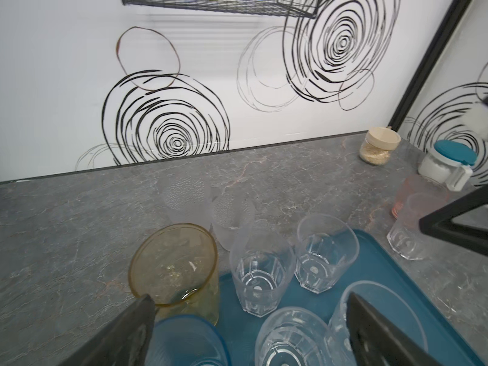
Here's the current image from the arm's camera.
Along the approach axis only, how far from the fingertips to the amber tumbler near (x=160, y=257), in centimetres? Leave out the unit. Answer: 11.0
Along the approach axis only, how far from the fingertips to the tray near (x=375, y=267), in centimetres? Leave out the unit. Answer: 19.5
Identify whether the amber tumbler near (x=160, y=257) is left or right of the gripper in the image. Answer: left
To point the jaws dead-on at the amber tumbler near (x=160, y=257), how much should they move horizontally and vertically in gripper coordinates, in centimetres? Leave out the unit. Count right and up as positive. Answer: (-9.8, -8.0)
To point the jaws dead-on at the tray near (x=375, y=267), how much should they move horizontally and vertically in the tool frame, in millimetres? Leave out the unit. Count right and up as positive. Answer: (220, -191)
